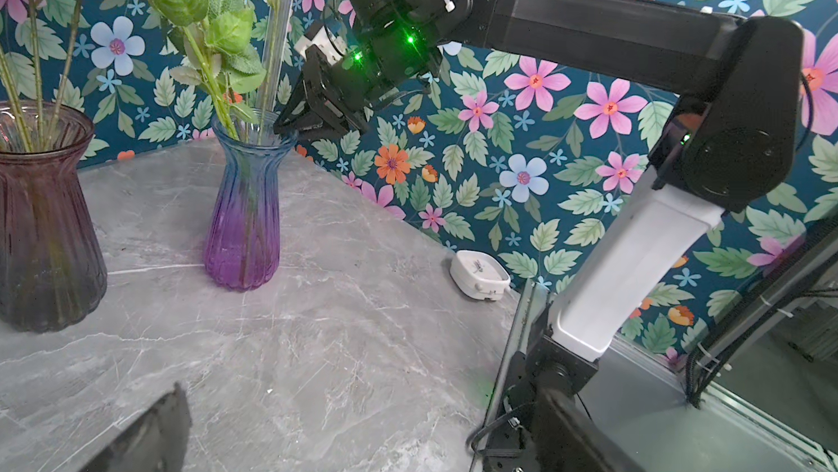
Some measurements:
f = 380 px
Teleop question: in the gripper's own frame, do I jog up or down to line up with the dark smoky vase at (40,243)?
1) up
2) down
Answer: 2
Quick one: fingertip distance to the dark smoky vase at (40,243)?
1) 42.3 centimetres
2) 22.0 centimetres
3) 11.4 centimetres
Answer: 1
